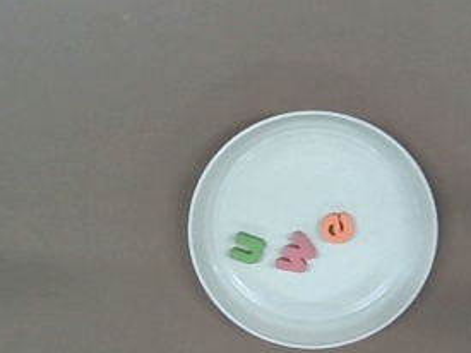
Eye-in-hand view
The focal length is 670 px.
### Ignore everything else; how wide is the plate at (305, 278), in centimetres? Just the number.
19.8

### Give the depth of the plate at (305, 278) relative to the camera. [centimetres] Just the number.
55.9

